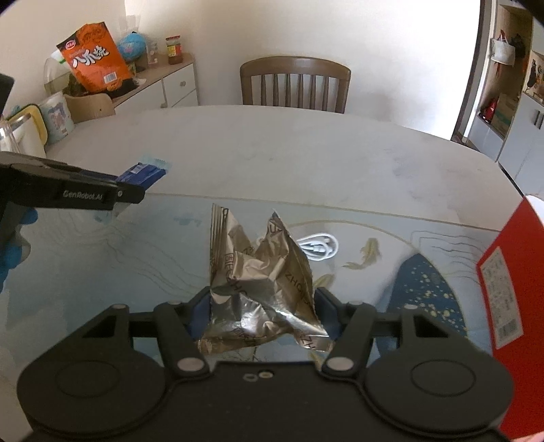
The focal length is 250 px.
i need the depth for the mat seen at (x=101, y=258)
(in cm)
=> 23.3 cm
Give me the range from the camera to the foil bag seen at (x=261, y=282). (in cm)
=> 12.3 cm
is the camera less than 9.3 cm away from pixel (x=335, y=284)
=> no
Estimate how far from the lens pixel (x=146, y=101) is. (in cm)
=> 67.7 cm
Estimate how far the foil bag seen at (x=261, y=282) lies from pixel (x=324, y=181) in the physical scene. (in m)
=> 0.223 m
